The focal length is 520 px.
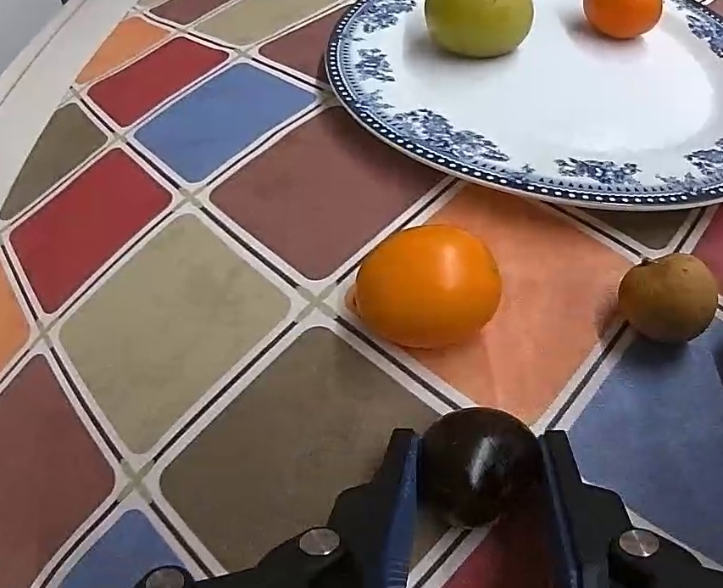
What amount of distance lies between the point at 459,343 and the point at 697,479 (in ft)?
0.250

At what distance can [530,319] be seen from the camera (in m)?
0.143

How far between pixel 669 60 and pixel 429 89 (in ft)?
0.411

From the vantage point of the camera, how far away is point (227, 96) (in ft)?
0.754

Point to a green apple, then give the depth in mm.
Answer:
[479, 7], 191 mm

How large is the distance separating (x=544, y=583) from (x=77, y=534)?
0.131 m

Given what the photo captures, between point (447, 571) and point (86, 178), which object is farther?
point (86, 178)

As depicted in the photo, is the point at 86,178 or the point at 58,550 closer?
the point at 58,550

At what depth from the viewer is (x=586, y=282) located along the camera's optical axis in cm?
14.7

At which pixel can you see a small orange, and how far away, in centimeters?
(621, 4), 19.9 centimeters

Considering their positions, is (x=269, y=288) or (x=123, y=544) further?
(x=269, y=288)

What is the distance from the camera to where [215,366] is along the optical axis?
0.151 m

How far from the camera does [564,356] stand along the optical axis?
135 mm

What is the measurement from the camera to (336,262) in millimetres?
165

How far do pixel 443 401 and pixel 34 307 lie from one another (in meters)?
0.161

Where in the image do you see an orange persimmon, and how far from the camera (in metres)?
(426, 284), 0.125 metres

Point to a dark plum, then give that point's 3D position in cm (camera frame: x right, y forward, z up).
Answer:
(481, 478), at (2.3, 9.9, -3.7)

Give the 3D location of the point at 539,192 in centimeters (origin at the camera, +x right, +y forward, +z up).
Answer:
(5.4, 15.2, 3.2)

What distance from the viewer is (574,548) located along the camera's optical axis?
72 millimetres

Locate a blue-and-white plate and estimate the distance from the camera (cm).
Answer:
(663,156), 16.3 cm

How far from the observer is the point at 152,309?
167 mm

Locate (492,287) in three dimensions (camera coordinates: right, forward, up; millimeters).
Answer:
(34, 131, 2)
